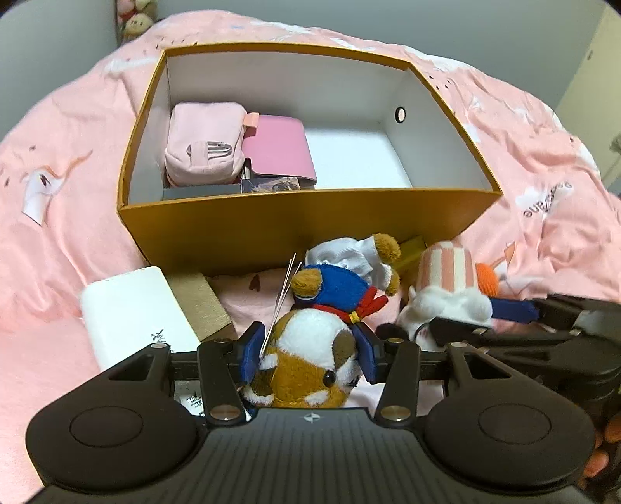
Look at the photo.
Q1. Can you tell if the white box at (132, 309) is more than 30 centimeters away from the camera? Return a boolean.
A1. False

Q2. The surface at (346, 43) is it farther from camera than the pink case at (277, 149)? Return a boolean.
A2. True

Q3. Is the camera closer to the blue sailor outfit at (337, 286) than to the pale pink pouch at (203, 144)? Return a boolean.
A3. True

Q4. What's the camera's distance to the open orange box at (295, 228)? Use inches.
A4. 7.6 inches.

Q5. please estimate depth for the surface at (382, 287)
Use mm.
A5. 168 millimeters.

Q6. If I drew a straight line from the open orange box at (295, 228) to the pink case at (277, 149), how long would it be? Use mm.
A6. 143 millimeters.

